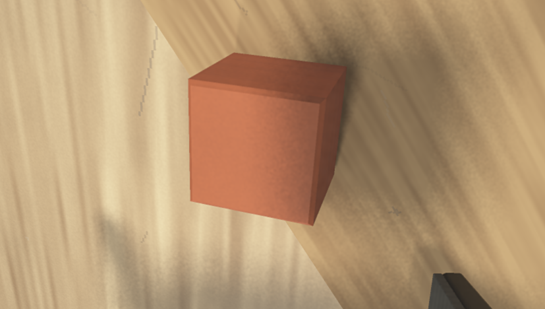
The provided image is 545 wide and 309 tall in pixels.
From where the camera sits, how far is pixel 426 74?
0.101 m

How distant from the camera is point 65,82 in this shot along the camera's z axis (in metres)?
0.128

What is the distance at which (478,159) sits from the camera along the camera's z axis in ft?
0.345

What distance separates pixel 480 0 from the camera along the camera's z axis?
0.093 m

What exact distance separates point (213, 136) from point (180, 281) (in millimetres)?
68

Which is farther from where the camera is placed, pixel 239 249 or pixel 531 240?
pixel 239 249

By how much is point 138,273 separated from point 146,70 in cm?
6.3

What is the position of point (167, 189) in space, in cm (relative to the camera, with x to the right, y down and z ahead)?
(-2.8, 1.0, 13.2)

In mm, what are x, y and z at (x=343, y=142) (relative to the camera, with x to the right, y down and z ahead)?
(16, -3, 112)

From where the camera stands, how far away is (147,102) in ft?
0.405

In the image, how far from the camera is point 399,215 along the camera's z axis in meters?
0.116

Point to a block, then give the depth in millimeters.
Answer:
(265,135), 89 millimeters

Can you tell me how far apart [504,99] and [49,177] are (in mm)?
121

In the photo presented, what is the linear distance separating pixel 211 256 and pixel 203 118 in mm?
58

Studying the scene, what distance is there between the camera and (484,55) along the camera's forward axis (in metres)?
0.097

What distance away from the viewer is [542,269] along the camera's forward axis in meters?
0.111

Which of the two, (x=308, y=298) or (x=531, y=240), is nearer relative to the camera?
(x=531, y=240)
